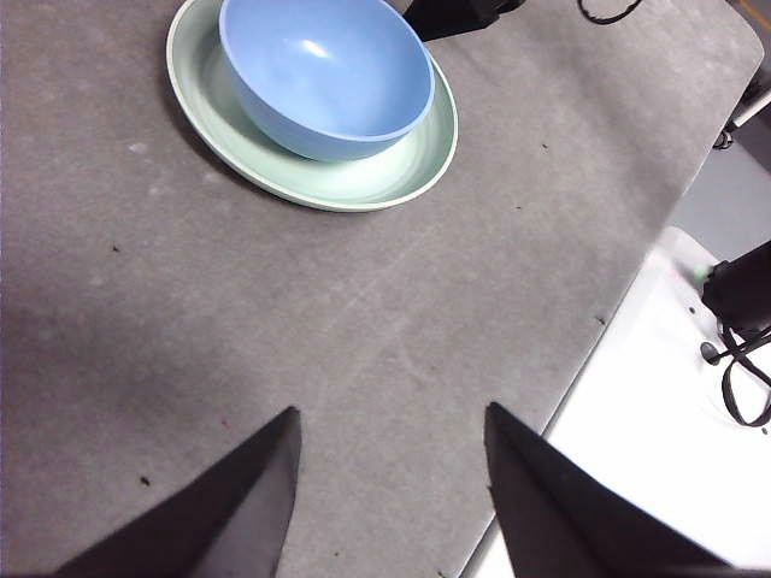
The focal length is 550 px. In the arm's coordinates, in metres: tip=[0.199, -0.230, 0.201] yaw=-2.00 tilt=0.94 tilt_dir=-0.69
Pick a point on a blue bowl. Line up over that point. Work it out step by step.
Blue bowl: at (333, 75)
Where the gripper would land: (277, 527)
Error right in the picture ~ 0.006 m
Error up in the picture ~ 0.303 m
Picture right, in the arm's axes = (cos(yaw), sin(yaw)) = (cos(-2.00), sin(-2.00)) = (-0.416, -0.909)
Picture up, in the arm's axes = (-sin(yaw), cos(yaw)) = (0.909, -0.416)
Move = error right * picture right + error up * picture up = 0.006 * (-0.416, -0.909) + 0.303 * (0.909, -0.416) = (0.273, -0.132) m
New position = tip + move = (0.199, -0.230) + (0.273, -0.132) = (0.472, -0.362) m
Distance to move = sqrt(0.273**2 + (-0.132)**2) = 0.303 m
Lined up before the move (within 0.02 m)? 0.303 >= 0.02, so no
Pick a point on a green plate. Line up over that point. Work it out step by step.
Green plate: at (400, 174)
Where the gripper would land: (277, 527)
Error right in the picture ~ 0.061 m
Error up in the picture ~ 0.232 m
Picture right, in the arm's axes = (cos(yaw), sin(yaw)) = (cos(-2.00), sin(-2.00)) = (-0.416, -0.909)
Picture up, in the arm's axes = (-sin(yaw), cos(yaw)) = (0.909, -0.416)
Move = error right * picture right + error up * picture up = 0.061 * (-0.416, -0.909) + 0.232 * (0.909, -0.416) = (0.186, -0.152) m
New position = tip + move = (0.199, -0.230) + (0.186, -0.152) = (0.385, -0.382) m
Distance to move = sqrt(0.186**2 + (-0.152)**2) = 0.240 m
Lined up before the move (within 0.02 m)? 0.240 >= 0.02, so no
